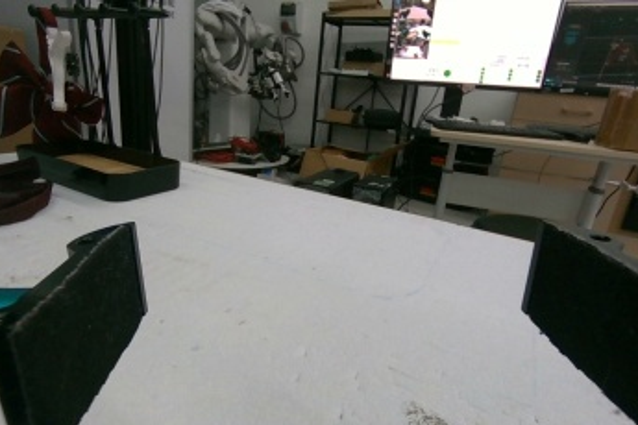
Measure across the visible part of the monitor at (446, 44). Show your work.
Physical size ≈ 58.5 cm
Edge pixels: (389, 44), (550, 44)
Apparent size = 550 − 389 = 161 px
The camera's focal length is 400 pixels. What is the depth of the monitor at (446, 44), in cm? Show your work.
Distance = focal length × physical size / apparent size = 400 × 58.5 / 161 = 145.3 cm
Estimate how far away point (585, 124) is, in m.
2.050
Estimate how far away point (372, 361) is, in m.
0.206
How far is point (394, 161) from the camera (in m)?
2.857
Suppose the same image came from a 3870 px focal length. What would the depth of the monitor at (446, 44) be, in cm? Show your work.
Distance = focal length × physical size / apparent size = 3870 × 58.5 / 161 = 1406.2 cm
